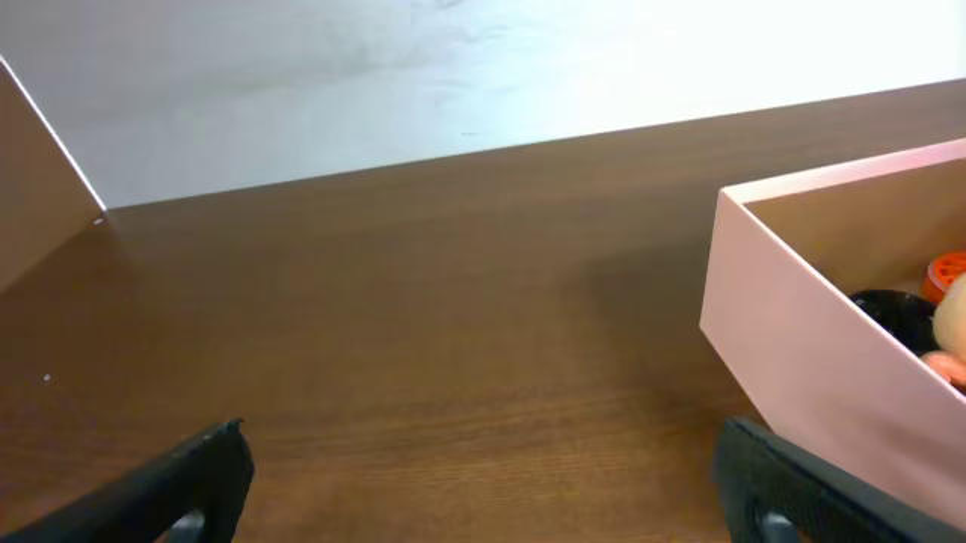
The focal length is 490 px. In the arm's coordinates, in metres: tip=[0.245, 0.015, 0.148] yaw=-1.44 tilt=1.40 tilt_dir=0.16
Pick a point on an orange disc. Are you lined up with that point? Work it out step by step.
Orange disc: at (944, 270)
Where the gripper would land, going straight down: below the image
Offset right in the image: about 0.261 m
Offset up in the image: about 0.184 m
Image right, in the arm's axes = (cos(yaw), sin(yaw)) = (cos(-1.44), sin(-1.44)) = (0.130, -0.991)
Image up, in the arm's axes = (-sin(yaw), cos(yaw)) = (0.991, 0.130)
Move = offset right * image right + offset up * image up = 0.261 * (0.130, -0.991) + 0.184 * (0.991, 0.130) = (0.216, -0.235) m
Goal = tip + move = (0.245, 0.015) + (0.216, -0.235) = (0.461, -0.220) m
Distance to move = sqrt(0.216^2 + (-0.235)^2) = 0.319 m
Lined up (within 0.02 m)? 0.319 >= 0.02, so no
